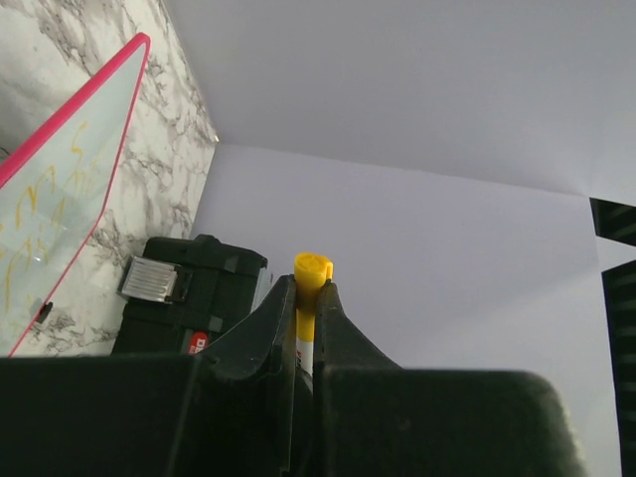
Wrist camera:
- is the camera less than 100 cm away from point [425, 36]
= Yep
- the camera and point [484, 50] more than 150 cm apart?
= Nope
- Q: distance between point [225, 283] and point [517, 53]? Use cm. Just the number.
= 60.0
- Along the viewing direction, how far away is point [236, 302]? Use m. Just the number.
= 0.646
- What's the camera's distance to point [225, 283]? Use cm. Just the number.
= 65.3
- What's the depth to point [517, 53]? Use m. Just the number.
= 0.609
